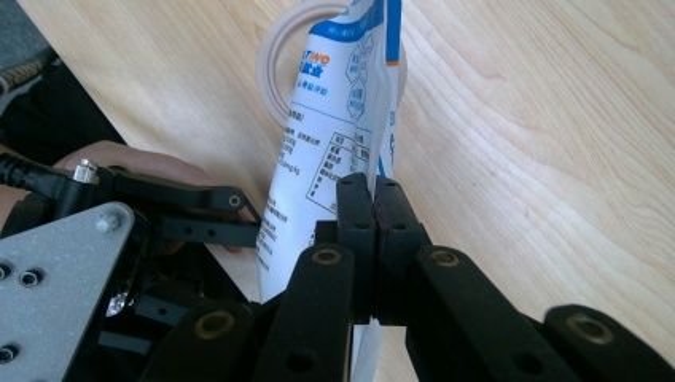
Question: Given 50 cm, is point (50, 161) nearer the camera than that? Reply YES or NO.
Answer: YES

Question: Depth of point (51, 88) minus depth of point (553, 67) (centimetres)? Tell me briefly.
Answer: Just about 5.6 cm.

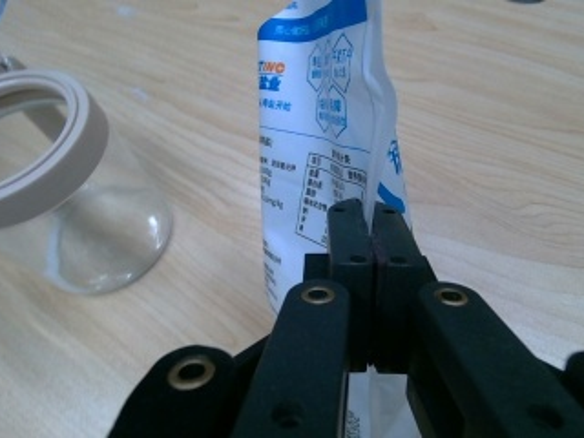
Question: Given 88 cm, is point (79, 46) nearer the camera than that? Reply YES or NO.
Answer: YES

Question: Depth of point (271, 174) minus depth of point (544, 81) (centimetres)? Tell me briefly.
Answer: Just about -13.1 cm.

